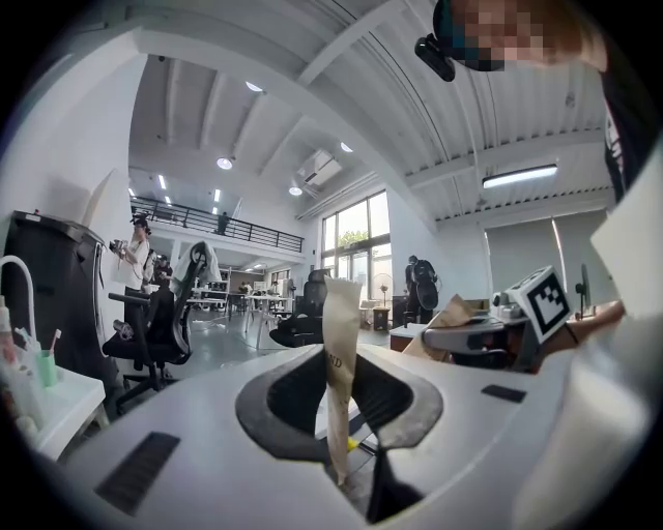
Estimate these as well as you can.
Weighing the surface at (441, 173) against the surface at (306, 153) for camera distance, the nearer is the surface at (441, 173).
As far as I can tell, the surface at (369, 320) is 3.90 m from the camera.
The surface at (266, 145) is at a depth of 4.49 m.
In the real scene, the surface at (270, 243) and the surface at (441, 173) are separated by 6.01 m, point to point.
Between the surface at (270, 243) and the surface at (325, 144), the more distant from the lens is the surface at (270, 243).
Along the camera's viewing axis, the surface at (307, 147) is 4.61 m out.
